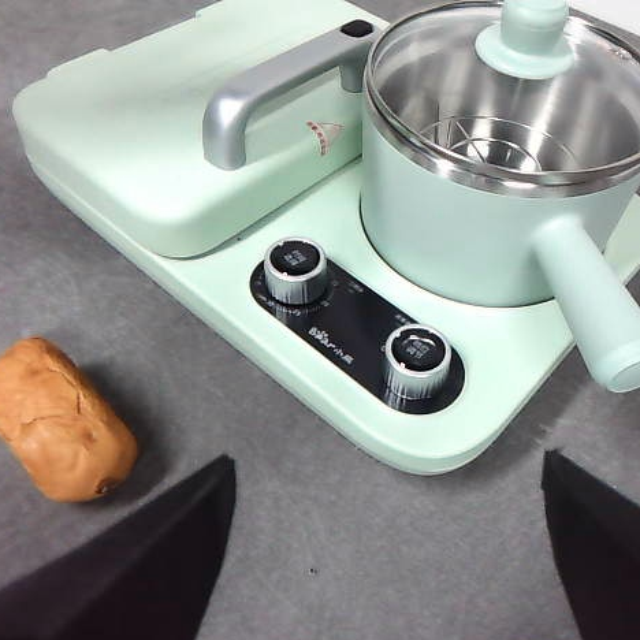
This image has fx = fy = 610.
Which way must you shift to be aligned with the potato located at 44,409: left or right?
left

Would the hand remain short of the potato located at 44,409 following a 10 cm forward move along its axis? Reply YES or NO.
YES

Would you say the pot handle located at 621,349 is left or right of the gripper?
right

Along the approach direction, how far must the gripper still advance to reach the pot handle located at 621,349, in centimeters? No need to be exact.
roughly 13 cm

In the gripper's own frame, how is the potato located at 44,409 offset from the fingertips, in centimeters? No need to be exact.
left by 16 cm; down by 7 cm; forward by 16 cm

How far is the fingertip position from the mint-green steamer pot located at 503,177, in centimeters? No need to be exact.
roughly 19 cm

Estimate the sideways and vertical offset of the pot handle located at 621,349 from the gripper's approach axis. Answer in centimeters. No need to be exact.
right by 9 cm; down by 3 cm

